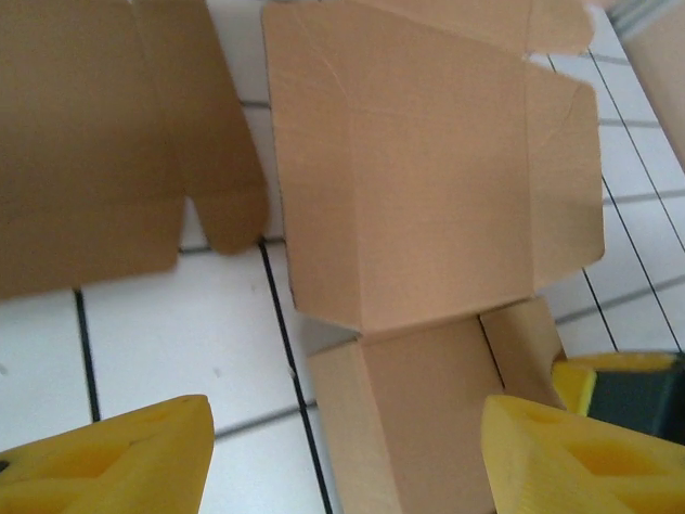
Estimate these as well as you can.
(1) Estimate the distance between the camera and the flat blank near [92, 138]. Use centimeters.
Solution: 23.5
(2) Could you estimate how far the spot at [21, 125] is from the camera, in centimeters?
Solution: 22.0
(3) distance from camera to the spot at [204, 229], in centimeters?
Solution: 24.7
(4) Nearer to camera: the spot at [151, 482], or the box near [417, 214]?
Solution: spot at [151, 482]
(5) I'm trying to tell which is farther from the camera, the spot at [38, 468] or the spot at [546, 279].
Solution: spot at [546, 279]
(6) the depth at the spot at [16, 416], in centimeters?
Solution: 18.3
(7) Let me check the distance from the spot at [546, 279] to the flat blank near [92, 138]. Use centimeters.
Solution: 28.4
